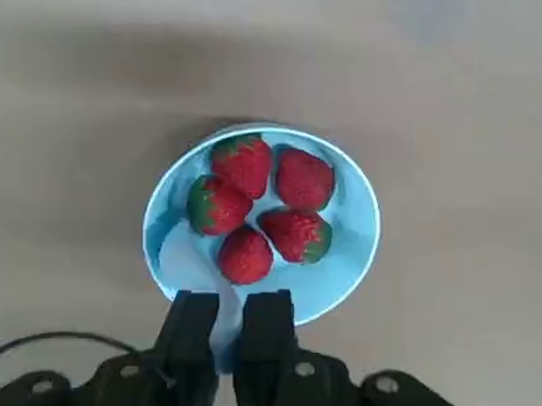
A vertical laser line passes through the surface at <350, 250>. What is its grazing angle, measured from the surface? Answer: 26°
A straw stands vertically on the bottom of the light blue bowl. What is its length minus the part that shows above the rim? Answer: 4 centimeters
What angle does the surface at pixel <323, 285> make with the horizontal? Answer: 63°
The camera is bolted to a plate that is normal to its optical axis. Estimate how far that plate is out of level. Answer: 28°
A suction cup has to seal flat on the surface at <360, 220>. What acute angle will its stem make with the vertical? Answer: 65°
